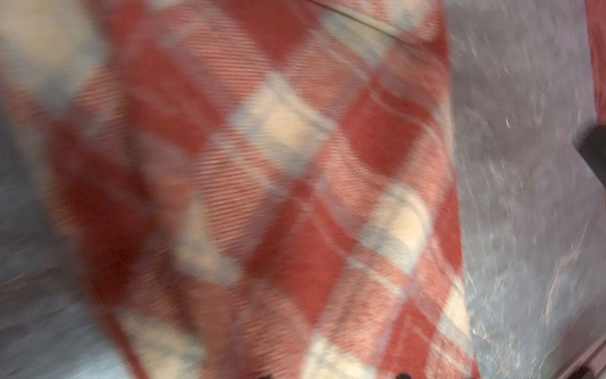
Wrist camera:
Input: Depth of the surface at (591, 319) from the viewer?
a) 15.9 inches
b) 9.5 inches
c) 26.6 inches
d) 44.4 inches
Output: a)
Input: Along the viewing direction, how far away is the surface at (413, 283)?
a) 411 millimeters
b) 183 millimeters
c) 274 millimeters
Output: b)
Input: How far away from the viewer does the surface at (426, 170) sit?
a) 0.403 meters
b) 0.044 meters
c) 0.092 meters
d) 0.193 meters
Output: d)
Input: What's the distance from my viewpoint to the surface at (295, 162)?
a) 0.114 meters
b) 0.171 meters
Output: b)
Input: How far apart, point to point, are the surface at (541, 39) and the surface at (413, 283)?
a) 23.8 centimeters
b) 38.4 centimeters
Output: b)
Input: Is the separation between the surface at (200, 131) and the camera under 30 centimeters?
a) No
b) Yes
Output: b)
